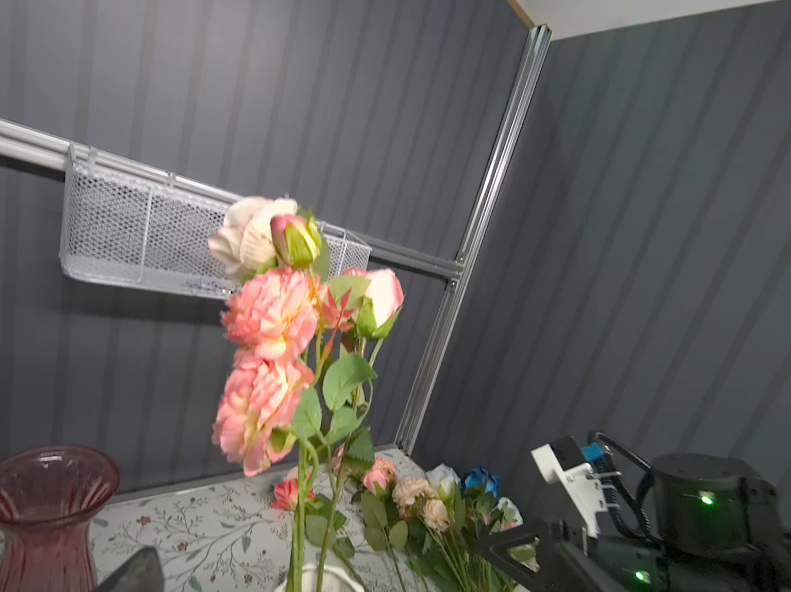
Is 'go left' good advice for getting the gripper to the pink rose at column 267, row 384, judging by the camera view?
Yes.
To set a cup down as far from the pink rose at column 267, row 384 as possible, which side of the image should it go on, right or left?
Right.
